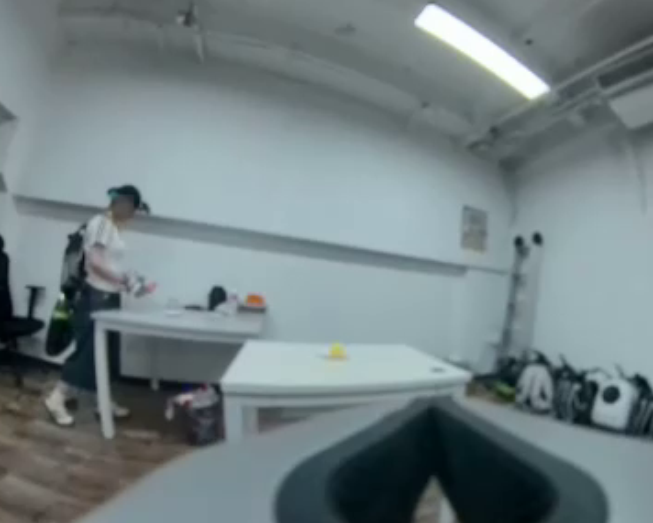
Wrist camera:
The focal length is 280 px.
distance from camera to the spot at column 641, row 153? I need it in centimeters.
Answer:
145.0 centimeters.
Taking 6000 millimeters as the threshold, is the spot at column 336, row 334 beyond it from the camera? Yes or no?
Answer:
no
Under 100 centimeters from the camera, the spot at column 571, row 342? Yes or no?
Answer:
no
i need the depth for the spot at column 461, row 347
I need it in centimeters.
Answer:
Its depth is about 299.8 centimeters.
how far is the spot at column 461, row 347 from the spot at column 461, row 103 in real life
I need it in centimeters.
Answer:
That's roughly 294.4 centimeters.
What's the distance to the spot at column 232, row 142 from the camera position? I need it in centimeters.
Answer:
Close to 259.3 centimeters.
